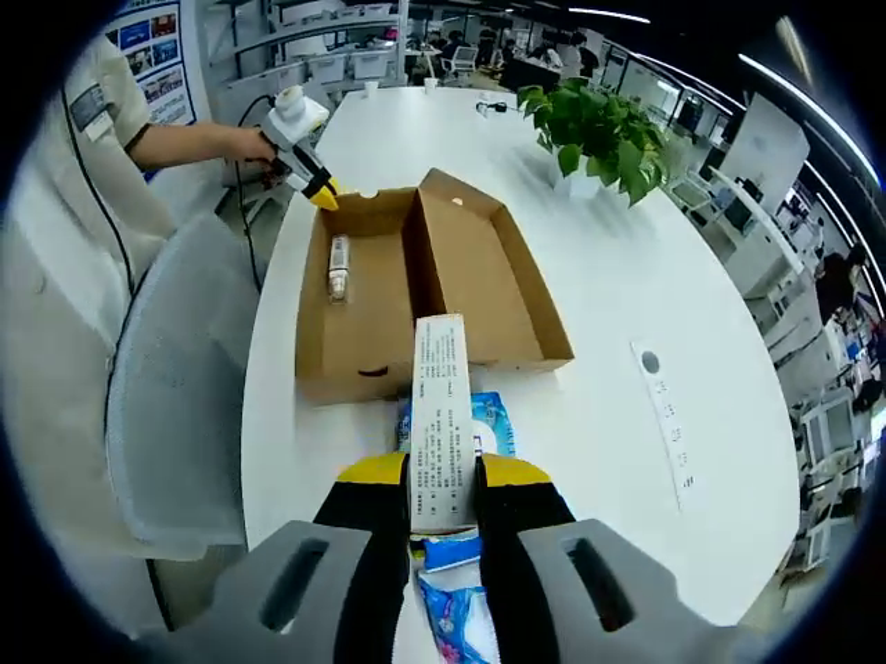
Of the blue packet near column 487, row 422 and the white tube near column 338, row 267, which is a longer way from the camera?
The white tube.
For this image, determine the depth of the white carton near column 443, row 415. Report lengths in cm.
11.9 cm.
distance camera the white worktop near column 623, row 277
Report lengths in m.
0.478 m.
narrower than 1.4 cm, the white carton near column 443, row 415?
No.
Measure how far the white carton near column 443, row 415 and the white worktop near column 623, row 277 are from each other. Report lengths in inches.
20.2 in.
